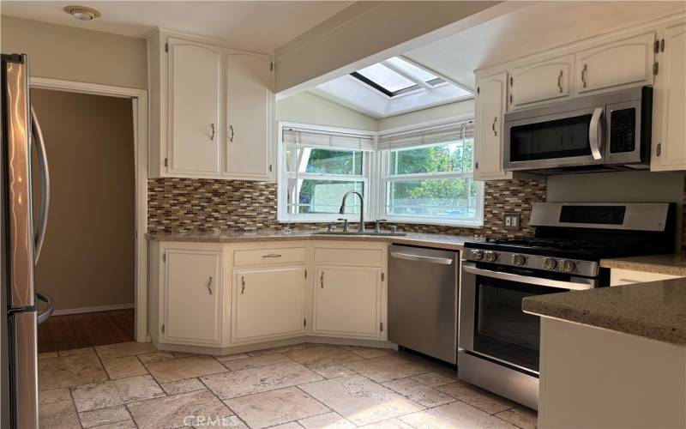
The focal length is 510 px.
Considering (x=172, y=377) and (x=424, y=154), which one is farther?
(x=424, y=154)

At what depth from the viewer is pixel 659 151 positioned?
238 cm

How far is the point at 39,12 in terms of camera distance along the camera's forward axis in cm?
327

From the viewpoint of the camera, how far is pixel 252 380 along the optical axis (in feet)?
9.86

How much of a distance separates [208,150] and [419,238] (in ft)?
5.52

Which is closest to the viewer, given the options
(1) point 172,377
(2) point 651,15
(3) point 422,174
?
(2) point 651,15

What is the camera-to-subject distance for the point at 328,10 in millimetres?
3219

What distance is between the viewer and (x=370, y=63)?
3195 millimetres

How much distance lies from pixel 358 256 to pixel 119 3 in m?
2.26

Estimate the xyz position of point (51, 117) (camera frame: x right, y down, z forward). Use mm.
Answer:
(-2616, -864, 4535)

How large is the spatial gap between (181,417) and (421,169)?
282 centimetres

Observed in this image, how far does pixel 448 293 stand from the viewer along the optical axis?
3111 millimetres

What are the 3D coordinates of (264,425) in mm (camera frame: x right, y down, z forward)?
(-372, 999, 2402)

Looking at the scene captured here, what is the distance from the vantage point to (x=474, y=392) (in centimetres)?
286

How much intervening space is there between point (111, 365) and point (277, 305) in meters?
1.13

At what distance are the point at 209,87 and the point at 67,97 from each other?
173 cm

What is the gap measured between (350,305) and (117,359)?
161cm

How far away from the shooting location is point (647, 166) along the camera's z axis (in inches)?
97.9

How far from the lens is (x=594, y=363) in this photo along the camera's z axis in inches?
36.6

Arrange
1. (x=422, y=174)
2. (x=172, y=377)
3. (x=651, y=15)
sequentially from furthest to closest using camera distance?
1. (x=422, y=174)
2. (x=172, y=377)
3. (x=651, y=15)

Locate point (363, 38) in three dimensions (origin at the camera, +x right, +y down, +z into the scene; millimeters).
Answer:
(123, -1077, 3094)

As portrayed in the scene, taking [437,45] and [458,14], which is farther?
[437,45]
